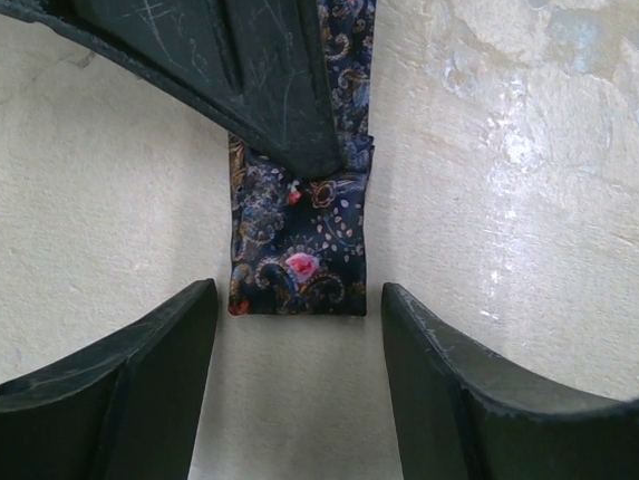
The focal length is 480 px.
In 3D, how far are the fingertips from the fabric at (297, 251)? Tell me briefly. 16 mm in a straight line.
